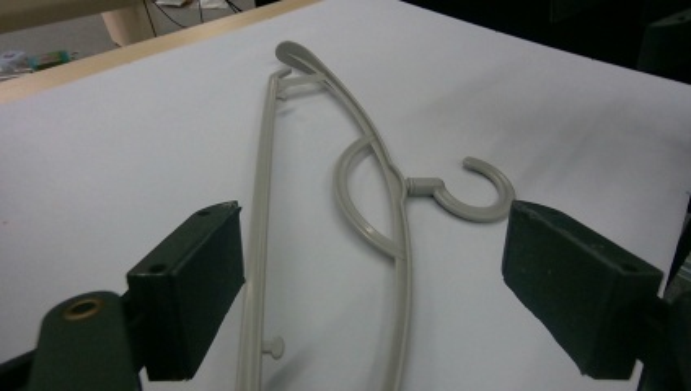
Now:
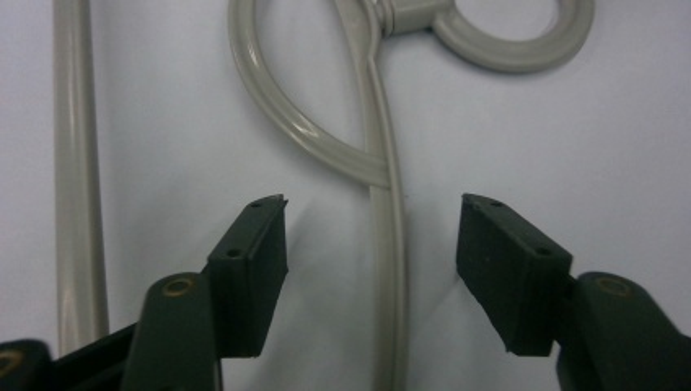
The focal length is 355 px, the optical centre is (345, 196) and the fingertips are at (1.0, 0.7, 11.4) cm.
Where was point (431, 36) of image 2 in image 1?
[433, 200]
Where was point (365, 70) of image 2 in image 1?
[398, 206]
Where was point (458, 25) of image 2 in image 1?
[446, 196]
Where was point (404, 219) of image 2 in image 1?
[412, 281]
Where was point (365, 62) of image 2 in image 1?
[398, 203]
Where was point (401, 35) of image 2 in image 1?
[417, 196]
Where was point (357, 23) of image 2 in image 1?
[396, 186]
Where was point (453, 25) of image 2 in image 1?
[444, 195]
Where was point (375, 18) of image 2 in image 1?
[405, 185]
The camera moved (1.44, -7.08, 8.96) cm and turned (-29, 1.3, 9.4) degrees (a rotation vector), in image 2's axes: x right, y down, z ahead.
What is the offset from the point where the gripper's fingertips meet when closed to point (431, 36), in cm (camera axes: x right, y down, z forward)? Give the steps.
Same point in image 1: (433, 200)
Lens distortion: small
Without the rotation = (433, 200) rotated by (29, -1.3, -9.4) degrees = (420, -11)
Shift in y = -11 − 36 = -47 px
Pixels from centre = -11 − 196 = -207 px
Depth = (focal length × move down − pixels from centre × move ahead) ÷ shift = (355 × (-7.08) − (-207) × 8.96) ÷ (-47) = (-2513.4 − (-1854.72)) ÷ (-47) = -658.68 ÷ (-47) = 14.0 cm
Right of the camera = (x − centre x) × depth ÷ focal length = (431 − 345) × 14.0 ÷ 355 = 3.4 cm
Down from the camera = (y − centre y) × depth ÷ focal length = (36 − 196) × 14.0 ÷ 355 = -6.3 cm
Offset = (right, down, depth) − fingertips = (3.4, -6.3, 14.0) − (1.0, 0.7, 11.4) = (2.4, -7.0, 2.6) cm
Would the fingertips close on that exact spot? no
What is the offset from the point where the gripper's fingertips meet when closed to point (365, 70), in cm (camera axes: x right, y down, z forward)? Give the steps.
Same point in image 1: (398, 206)
Lens distortion: small
Without the rotation = (398, 206) rotated by (29, -1.3, -9.4) degrees = (381, 3)
Shift in y = 3 − 70 = -67 px
Pixels from centre = 3 − 196 = -193 px
Depth = (focal length × move down − pixels from centre × move ahead) ÷ shift = (355 × (-7.08) − (-193) × 8.96) ÷ (-67) = (-2513.4 − (-1729.28)) ÷ (-67) = -784.12 ÷ (-67) = 11.7 cm
Right of the camera = (x − centre x) × depth ÷ focal length = (365 − 345) × 11.7 ÷ 355 = 0.7 cm
Down from the camera = (y − centre y) × depth ÷ focal length = (70 − 196) × 11.7 ÷ 355 = -4.2 cm
Offset = (right, down, depth) − fingertips = (0.7, -4.2, 11.7) − (1.0, 0.7, 11.4) = (-0.3, -4.9, 0.3) cm
Would the fingertips close on that exact spot? no
